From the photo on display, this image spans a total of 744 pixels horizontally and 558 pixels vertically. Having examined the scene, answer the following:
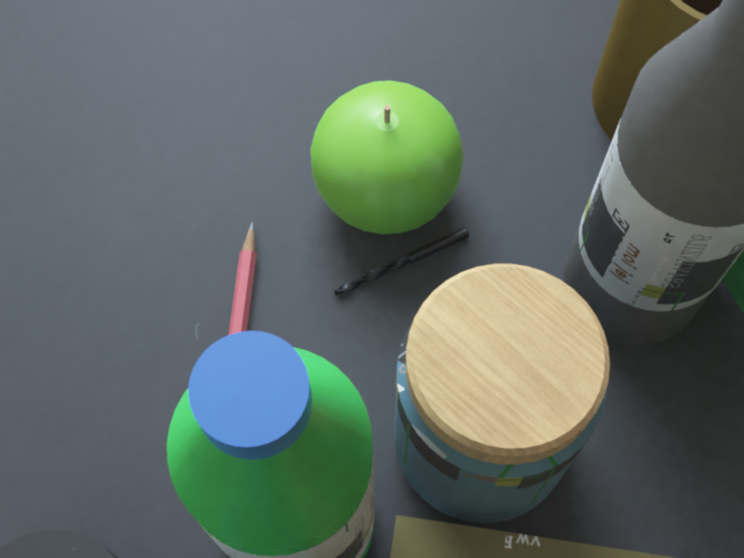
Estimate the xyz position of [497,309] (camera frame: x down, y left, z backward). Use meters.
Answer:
(0.010, -0.041, -0.346)

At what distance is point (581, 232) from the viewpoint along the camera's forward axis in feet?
1.388

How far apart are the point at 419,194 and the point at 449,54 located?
11.1 cm

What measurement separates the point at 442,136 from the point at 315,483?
0.189m

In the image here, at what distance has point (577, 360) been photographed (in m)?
0.339

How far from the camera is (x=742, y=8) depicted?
0.925ft

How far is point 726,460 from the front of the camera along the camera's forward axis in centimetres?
43.4

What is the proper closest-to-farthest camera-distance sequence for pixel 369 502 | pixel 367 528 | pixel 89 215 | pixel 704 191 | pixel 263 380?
1. pixel 263 380
2. pixel 704 191
3. pixel 369 502
4. pixel 367 528
5. pixel 89 215

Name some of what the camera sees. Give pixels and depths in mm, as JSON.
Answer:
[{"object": "jar", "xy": [497, 390], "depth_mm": 336}]

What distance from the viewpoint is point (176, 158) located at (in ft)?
1.611

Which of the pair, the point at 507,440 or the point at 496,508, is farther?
the point at 496,508

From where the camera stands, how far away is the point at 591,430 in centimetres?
35.0

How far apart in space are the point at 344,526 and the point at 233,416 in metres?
0.079

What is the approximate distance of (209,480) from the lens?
289 mm

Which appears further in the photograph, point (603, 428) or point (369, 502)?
point (603, 428)

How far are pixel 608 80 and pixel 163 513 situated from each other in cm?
26.6

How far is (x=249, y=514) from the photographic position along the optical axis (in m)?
0.291

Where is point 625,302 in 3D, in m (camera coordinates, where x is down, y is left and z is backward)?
(0.009, -0.100, -0.418)
